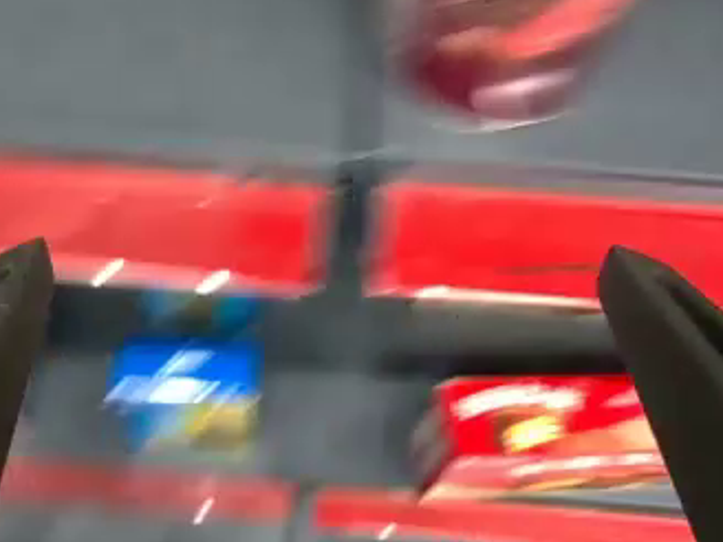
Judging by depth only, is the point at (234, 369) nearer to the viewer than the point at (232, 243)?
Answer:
Nope
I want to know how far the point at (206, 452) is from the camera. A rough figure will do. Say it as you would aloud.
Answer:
Fifty-five centimetres
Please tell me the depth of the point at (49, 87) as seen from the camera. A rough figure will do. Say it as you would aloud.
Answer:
Twenty-four centimetres
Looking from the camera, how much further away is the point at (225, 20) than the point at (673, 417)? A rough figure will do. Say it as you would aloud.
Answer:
Fifteen centimetres
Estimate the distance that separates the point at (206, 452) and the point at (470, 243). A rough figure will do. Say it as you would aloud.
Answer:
Thirty-eight centimetres
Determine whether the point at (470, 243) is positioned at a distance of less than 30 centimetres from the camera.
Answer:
Yep
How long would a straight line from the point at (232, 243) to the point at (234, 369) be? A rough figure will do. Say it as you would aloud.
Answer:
Twenty-five centimetres
